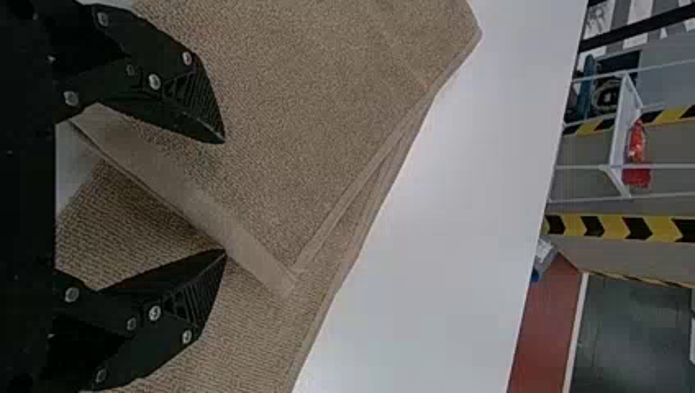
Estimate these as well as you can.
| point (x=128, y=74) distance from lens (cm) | 12.5 |
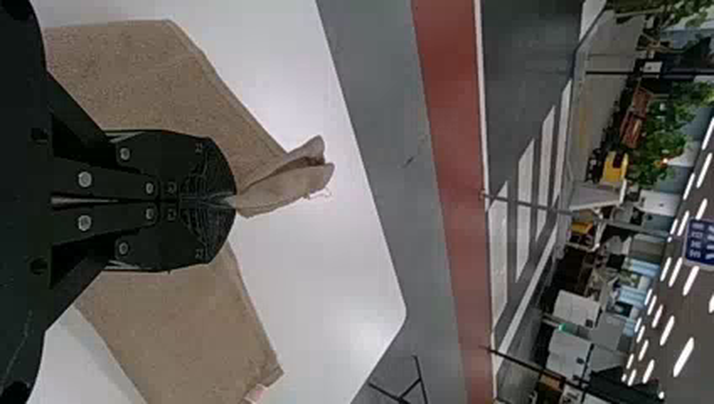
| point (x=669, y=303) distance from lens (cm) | 706.0 |
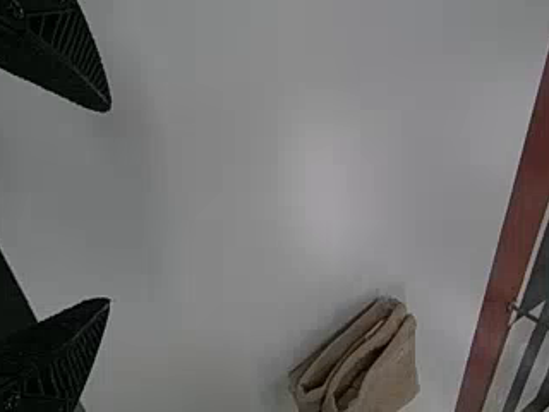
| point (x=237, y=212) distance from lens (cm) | 30.5 |
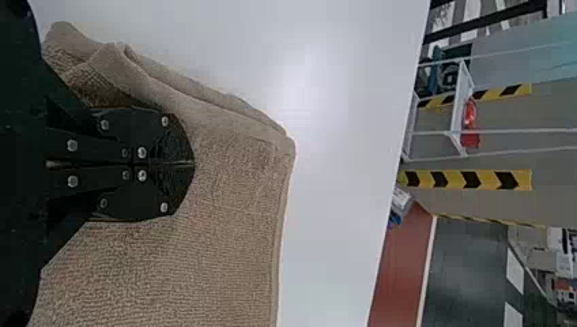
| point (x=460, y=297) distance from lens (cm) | 331.3 |
